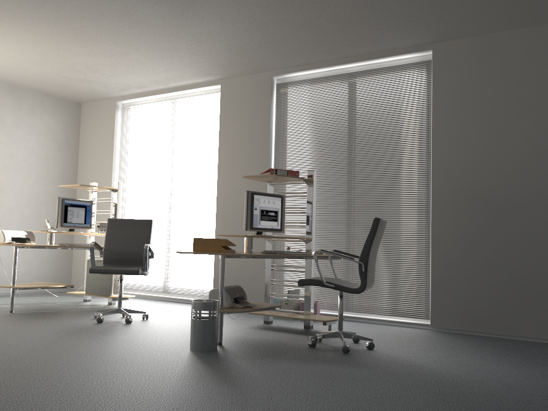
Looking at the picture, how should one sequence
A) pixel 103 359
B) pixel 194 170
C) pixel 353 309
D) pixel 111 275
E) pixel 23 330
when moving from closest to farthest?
1. pixel 103 359
2. pixel 23 330
3. pixel 353 309
4. pixel 111 275
5. pixel 194 170

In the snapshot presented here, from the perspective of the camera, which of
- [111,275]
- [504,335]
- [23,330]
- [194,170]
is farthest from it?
[194,170]

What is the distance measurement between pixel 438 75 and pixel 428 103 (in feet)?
0.99

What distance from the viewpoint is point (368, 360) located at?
3.94 metres

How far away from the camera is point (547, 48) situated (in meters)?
5.23

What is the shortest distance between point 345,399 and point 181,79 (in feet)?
17.7

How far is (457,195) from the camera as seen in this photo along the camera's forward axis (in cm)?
556

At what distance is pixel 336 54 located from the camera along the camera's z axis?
6201 mm

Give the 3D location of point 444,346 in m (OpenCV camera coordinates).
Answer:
(1.44, 1.19, 4.66)

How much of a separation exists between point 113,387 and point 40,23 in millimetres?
4108

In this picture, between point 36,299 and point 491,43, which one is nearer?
point 491,43

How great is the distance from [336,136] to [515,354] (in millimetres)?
3060

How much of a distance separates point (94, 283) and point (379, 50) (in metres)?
4.34

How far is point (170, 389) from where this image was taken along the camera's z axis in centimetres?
298

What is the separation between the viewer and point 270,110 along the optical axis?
6819 millimetres

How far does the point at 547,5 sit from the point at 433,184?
6.31ft

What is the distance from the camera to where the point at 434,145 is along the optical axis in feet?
18.8

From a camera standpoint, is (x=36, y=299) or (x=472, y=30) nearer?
(x=472, y=30)

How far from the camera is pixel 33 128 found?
314 inches

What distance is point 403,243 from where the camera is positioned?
588 centimetres

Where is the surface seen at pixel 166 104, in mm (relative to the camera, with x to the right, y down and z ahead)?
(-1582, -1487, 7976)

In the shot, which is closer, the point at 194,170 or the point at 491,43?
the point at 491,43

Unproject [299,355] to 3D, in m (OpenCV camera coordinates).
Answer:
(0.19, 1.11, 4.03)
